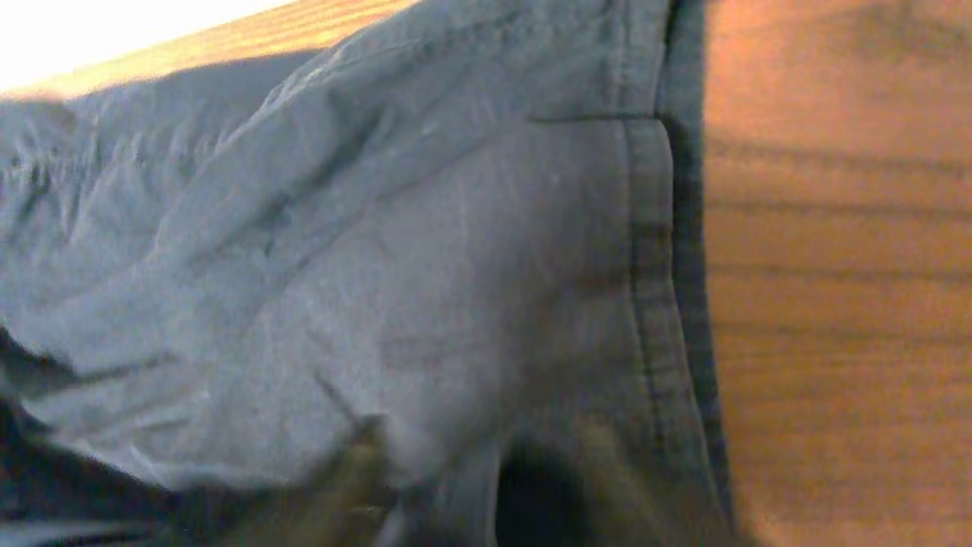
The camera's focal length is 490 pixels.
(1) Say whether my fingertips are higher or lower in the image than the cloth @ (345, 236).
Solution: lower
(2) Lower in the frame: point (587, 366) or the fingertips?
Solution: the fingertips
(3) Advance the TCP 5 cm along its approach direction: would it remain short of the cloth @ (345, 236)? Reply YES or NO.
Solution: YES
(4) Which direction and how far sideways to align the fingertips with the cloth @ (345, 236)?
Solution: left: 5.3 cm
